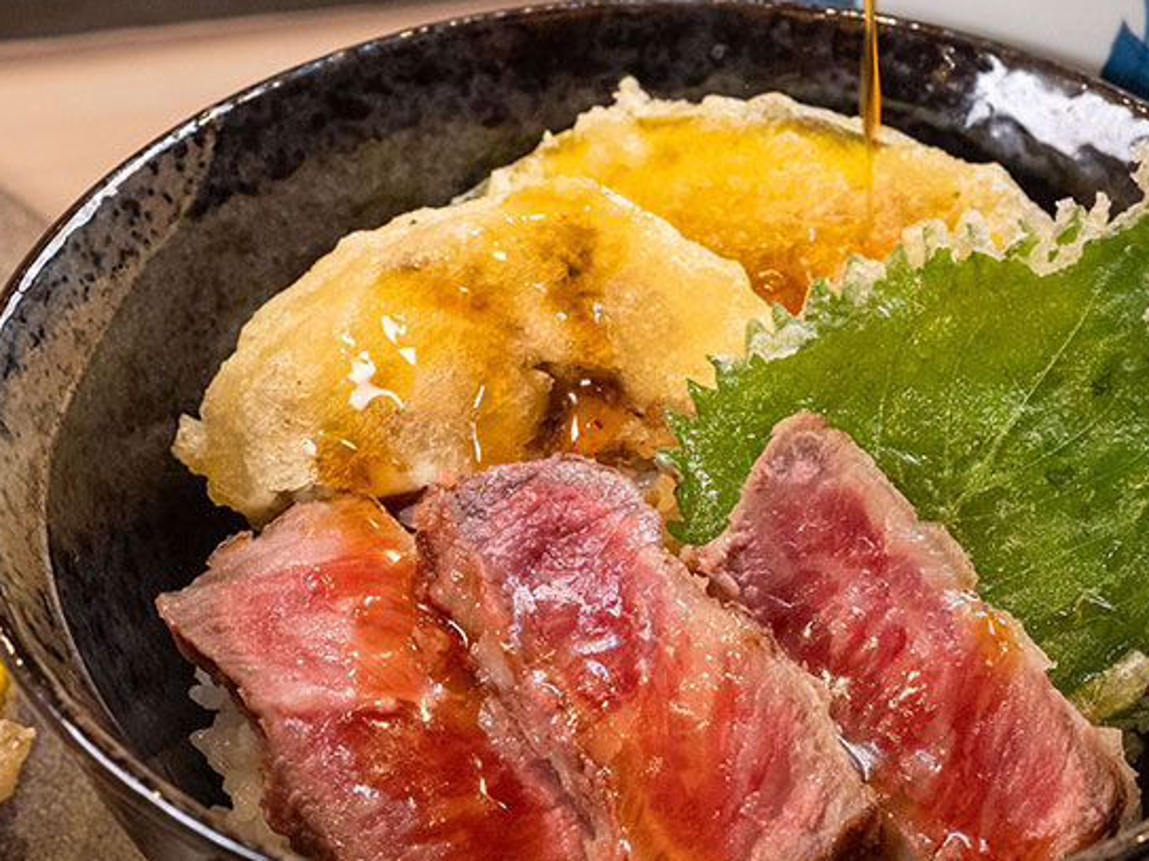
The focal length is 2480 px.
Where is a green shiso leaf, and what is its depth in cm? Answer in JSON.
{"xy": [1018, 417], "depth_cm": 29.4}
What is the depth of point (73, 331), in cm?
29.7
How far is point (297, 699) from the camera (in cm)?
27.4
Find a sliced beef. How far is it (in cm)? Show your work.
Location: (915, 667)
Edge pixels: (758, 460), (1059, 857)
Size in pixels = sqrt((1059 - 758)**2 + (857 - 460)**2) = 498 px
Physical size ~ 5.4 cm
Distance = focal length * physical size / size in pixels = 2480 * 5.4 / 498 = 26.9 cm
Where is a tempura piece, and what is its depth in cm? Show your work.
Location: (466, 350)
Edge pixels: (178, 434), (741, 273)
Size in pixels = sqrt((741 - 178)**2 + (434 - 273)**2) = 586 px
Physical size ~ 7.3 cm
Distance = focal length * physical size / size in pixels = 2480 * 7.3 / 586 = 30.9 cm
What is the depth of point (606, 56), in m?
0.335
